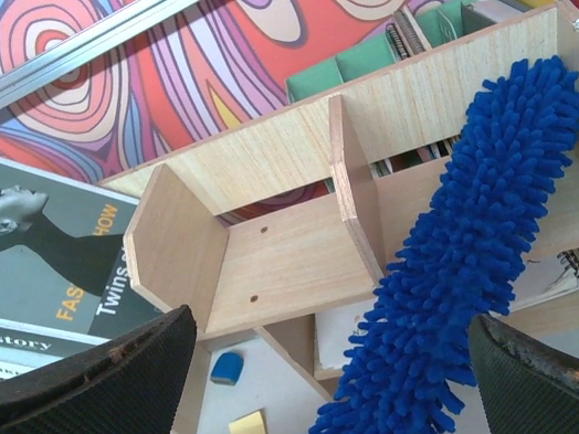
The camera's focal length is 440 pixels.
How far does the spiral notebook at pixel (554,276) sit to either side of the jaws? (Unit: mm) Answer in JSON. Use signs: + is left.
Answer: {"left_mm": -218}
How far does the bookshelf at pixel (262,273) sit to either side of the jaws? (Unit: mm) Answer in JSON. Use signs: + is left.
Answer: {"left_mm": 75}
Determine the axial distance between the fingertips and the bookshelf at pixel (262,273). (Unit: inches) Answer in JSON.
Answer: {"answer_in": 7.9}
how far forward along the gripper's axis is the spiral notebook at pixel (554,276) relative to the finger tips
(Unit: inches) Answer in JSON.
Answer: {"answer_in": 7.6}
